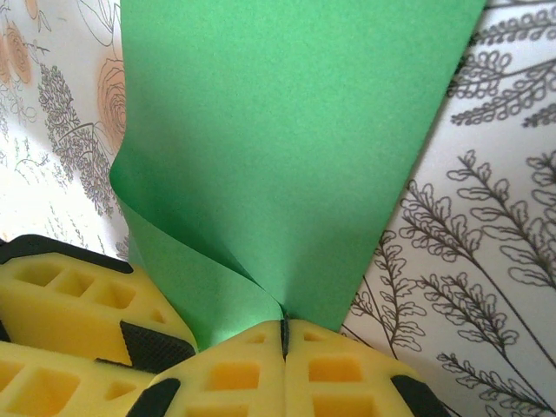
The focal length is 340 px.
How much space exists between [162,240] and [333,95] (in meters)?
0.077

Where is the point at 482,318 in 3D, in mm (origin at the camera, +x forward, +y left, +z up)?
(59, -35, -19)

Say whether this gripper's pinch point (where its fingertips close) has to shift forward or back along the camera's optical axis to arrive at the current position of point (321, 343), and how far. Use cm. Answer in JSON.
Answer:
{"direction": "back", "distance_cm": 1.8}

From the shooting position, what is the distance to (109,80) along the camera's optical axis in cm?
11.9

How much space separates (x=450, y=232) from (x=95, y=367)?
0.271ft

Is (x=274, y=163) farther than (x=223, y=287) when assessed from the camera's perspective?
No

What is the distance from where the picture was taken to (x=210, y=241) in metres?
0.105

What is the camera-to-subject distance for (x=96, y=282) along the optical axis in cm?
10.5

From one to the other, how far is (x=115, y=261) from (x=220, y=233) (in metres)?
0.044

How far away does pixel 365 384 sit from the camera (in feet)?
0.198

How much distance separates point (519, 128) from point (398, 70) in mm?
20

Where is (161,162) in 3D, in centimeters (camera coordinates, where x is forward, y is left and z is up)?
(11.0, 3.9, 1.5)

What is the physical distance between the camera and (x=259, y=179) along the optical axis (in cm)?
8.3

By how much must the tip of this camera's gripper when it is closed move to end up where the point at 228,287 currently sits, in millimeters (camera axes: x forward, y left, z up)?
(8, 17, 12)

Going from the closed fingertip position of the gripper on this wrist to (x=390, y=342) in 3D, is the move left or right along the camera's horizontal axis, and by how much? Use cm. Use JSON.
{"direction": "right", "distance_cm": 2.3}

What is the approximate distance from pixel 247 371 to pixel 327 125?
0.174 ft

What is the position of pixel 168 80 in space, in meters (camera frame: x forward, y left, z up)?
(0.095, 0.032, 0.036)

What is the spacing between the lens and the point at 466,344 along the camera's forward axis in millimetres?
62

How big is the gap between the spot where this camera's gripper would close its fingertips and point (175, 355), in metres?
0.033

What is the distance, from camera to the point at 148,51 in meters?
0.098

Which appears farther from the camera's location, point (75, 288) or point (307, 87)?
point (75, 288)

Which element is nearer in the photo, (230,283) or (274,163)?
(274,163)

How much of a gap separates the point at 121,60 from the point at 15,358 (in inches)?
3.52

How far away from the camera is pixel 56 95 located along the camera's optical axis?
0.511 feet

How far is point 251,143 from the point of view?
0.267 ft
